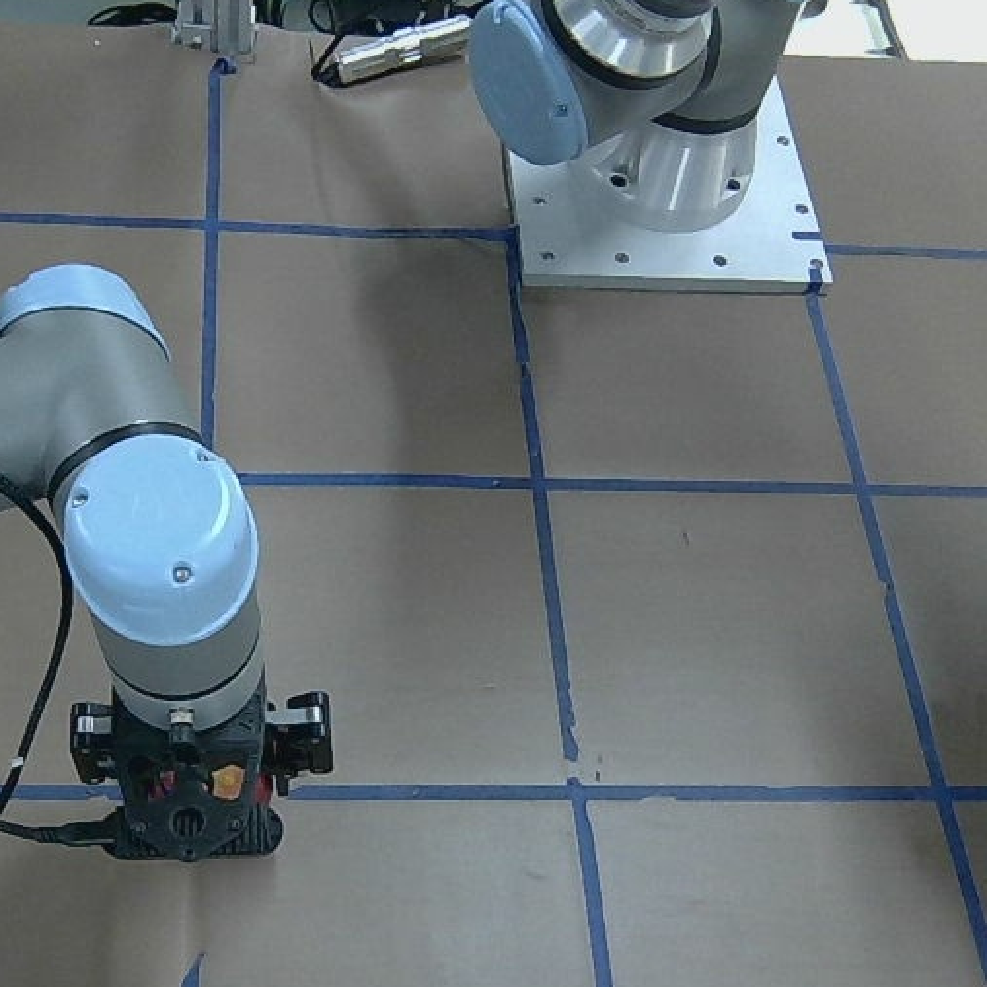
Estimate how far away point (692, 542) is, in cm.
96.1
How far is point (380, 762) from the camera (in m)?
0.869
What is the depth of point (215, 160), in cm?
112.5
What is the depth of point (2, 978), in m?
0.792
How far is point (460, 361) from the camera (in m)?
1.035
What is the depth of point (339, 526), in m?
0.953
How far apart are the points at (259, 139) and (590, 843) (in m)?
0.654
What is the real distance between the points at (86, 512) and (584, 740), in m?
0.455
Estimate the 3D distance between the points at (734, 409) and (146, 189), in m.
0.498
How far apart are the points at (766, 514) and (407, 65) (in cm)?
51.0
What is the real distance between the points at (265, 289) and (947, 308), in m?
0.547
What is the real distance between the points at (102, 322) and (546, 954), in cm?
45.7
